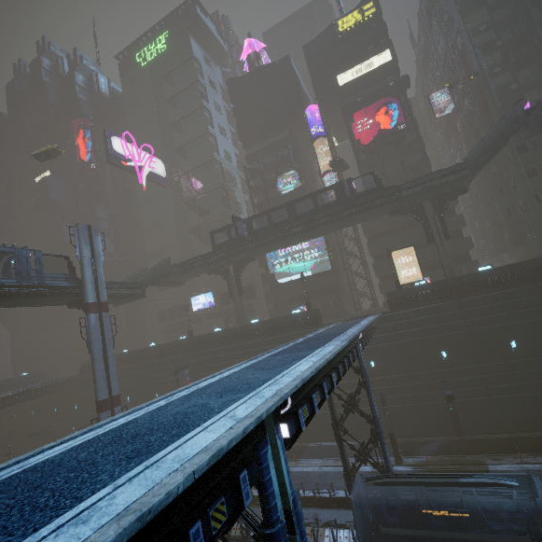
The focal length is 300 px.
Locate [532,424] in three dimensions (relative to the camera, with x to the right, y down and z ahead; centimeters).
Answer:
(2213, 1306, 2519)

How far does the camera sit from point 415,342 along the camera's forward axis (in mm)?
29025

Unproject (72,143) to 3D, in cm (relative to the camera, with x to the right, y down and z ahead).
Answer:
(-5210, -3344, 7851)

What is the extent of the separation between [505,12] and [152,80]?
64533mm

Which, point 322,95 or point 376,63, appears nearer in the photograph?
point 376,63

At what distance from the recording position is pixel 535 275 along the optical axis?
26.0 metres

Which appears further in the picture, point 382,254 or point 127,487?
point 382,254

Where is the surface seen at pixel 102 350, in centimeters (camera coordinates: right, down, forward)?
(-1639, 770, 2889)

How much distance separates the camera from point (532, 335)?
25.6 metres

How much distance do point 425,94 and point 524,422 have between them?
6971 centimetres

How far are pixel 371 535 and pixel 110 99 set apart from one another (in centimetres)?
9666

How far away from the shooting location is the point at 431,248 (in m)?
38.5

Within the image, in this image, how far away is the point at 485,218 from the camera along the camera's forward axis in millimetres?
45758

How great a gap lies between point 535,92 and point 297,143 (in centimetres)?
3099

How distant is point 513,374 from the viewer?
1014 inches

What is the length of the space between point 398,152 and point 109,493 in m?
44.5

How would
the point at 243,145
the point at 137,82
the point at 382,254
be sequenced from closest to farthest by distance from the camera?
1. the point at 382,254
2. the point at 243,145
3. the point at 137,82

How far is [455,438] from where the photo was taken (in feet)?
87.7

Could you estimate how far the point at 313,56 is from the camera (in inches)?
1867

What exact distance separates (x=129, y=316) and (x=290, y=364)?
211 feet

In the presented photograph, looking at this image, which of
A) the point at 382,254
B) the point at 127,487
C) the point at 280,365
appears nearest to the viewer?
the point at 127,487

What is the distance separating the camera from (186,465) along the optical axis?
3776 mm

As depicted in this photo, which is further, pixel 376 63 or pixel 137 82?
pixel 137 82
